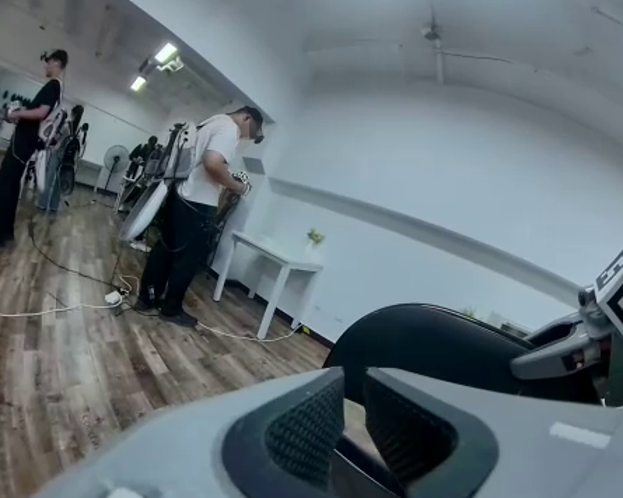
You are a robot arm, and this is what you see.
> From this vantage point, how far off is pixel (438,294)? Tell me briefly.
1.60 m.
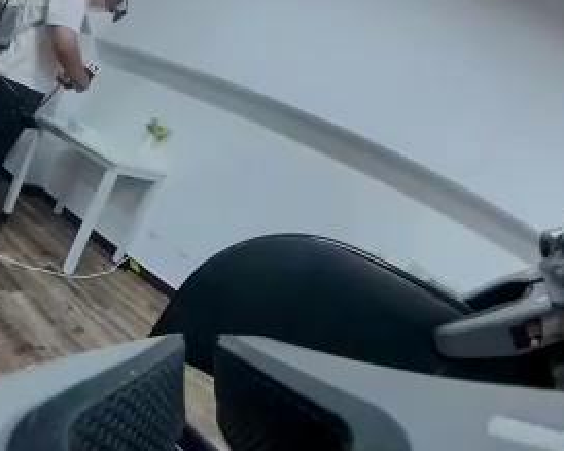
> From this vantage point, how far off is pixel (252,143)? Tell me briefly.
1.98 m.
